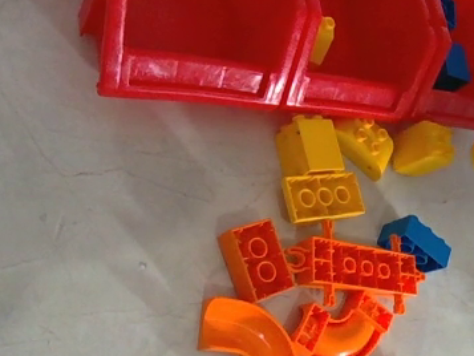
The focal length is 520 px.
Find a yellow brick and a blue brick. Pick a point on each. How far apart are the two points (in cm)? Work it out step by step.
Yellow brick: pixel (422, 146), depth ≈ 42.1 cm
Blue brick: pixel (432, 253), depth ≈ 40.1 cm
Gap in the image plane ≈ 8.5 cm
Depth gap = 42.1 - 40.1 = 2.0 cm
Total distance = sqrt(gap in the image plane^2 + depth gap^2) = sqrt(8.5^2 + 2.0^2) = 8.7 cm
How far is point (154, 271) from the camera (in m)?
0.312
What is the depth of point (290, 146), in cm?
37.0
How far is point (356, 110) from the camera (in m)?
0.390
